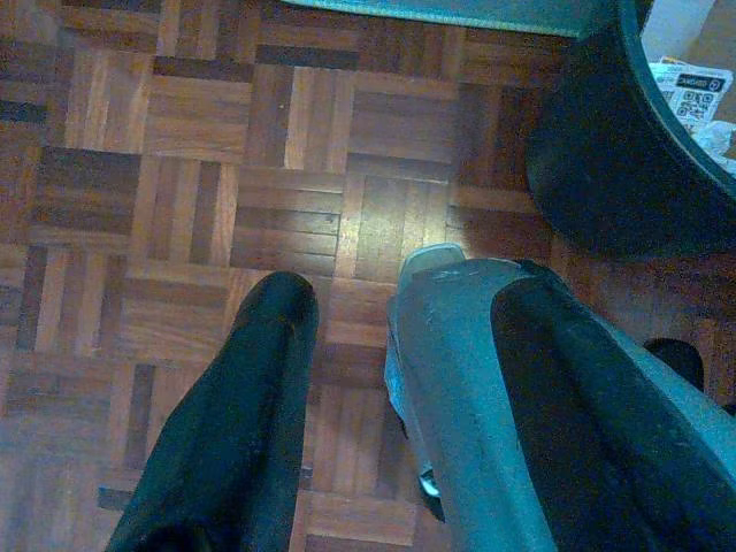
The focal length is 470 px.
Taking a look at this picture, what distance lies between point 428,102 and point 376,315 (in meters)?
0.264

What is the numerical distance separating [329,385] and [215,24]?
1.515 feet

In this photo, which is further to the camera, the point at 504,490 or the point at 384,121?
the point at 384,121

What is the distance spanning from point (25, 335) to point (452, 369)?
62.4cm

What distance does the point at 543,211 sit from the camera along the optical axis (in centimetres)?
53.0

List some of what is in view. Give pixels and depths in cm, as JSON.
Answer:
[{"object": "parquet floor", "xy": [184, 174], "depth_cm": 56.5}]

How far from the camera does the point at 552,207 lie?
499 millimetres

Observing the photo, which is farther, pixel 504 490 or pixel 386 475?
pixel 386 475

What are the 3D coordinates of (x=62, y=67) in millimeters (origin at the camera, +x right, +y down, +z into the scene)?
(-384, -258, 574)

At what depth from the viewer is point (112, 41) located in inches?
22.56

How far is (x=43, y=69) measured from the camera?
22.64 inches

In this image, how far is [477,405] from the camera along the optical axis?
0.357 ft

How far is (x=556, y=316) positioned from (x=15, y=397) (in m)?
0.681

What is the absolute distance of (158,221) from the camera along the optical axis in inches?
22.19

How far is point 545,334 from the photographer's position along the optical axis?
3.07 inches

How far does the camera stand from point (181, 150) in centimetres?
56.6

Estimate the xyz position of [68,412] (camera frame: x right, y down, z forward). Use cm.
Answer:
(-36.5, 16.5, 55.6)
